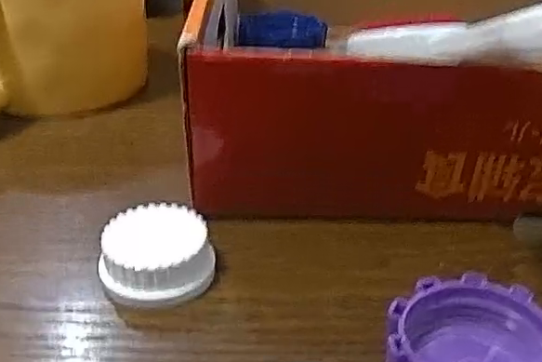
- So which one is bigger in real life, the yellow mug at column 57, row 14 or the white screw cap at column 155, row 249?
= yellow mug
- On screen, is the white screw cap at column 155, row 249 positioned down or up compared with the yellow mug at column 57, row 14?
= down
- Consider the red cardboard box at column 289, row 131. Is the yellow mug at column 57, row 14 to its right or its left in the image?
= left
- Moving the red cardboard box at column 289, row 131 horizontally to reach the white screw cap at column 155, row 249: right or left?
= left
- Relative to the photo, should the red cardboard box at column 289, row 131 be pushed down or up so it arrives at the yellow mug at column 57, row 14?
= up
